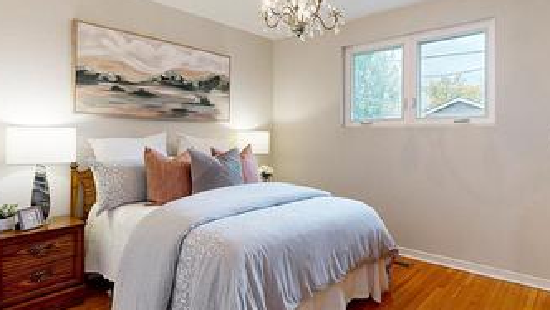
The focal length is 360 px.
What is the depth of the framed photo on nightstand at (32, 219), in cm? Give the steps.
Opposite edges: (16, 218), (45, 218)
Physical size: about 18.2 cm
Size in the image = 45 - 16 = 29 px
Depth = focal length * physical size / size in the image = 360 * 18.2 / 29 = 225.9 cm
